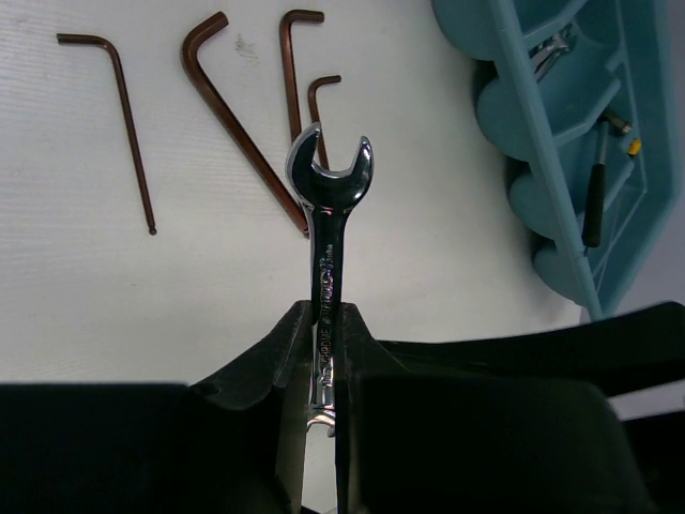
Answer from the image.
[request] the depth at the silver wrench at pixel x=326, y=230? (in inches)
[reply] 5.0 inches or so.
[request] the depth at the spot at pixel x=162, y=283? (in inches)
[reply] 11.8 inches or so.
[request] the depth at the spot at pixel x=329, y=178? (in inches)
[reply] 4.7 inches or so.
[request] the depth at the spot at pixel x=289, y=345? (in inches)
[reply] 4.0 inches or so.
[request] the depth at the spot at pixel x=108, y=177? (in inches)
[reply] 10.6 inches or so.
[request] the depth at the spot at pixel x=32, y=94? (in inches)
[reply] 9.4 inches or so.
